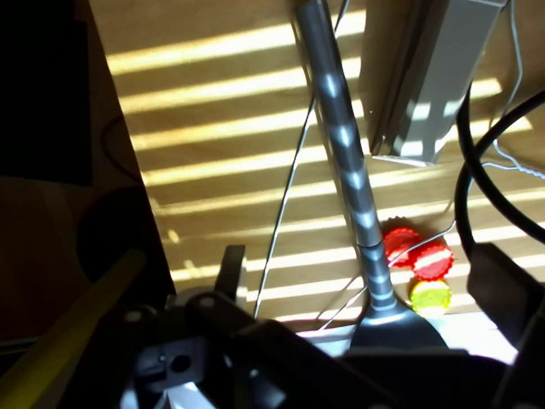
Question: Can the camera see the shiny dark spatula right now?
Answer: Yes.

Question: Is the point at (54, 189) in excess of 46 centimetres from the lens?
Answer: Yes.

Question: Give me the range from the camera to the point at (120, 172). (Unit: centimeters)
Answer: Approx. 110.1 centimetres.

